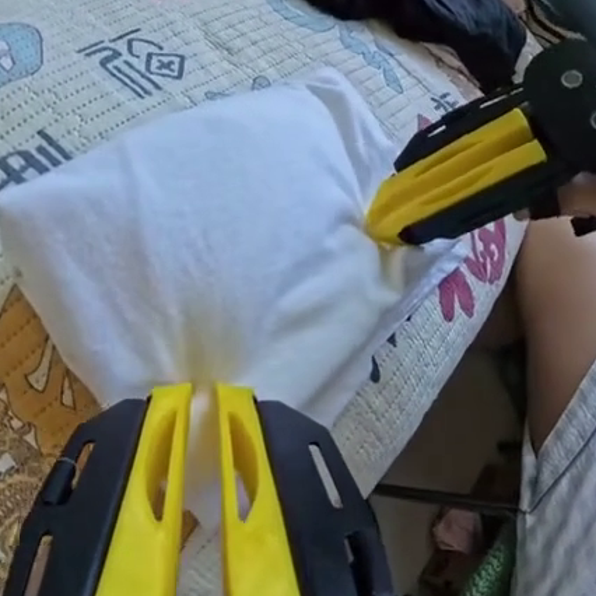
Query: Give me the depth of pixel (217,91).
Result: 25.1 centimetres
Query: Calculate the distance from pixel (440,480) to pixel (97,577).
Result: 95.0 centimetres
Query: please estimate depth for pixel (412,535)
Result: 75.0 centimetres
